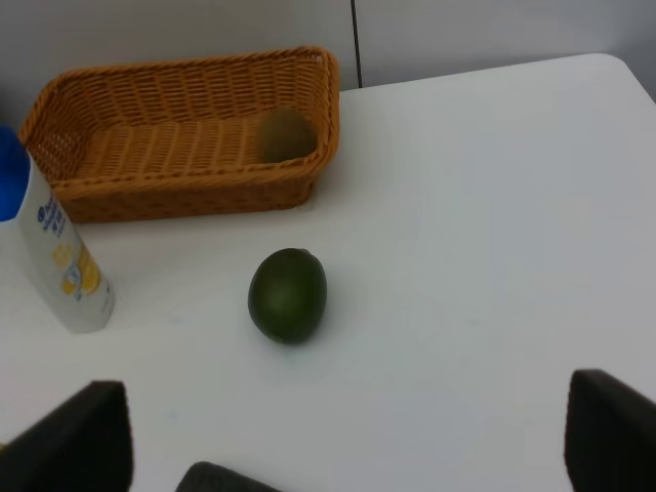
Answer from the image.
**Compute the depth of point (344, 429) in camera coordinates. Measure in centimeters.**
41.2

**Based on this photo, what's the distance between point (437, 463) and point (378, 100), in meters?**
0.382

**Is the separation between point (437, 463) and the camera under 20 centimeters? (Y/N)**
N

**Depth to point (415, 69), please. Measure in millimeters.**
673

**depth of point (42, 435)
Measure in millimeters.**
90

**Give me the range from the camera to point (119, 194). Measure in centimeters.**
50.0

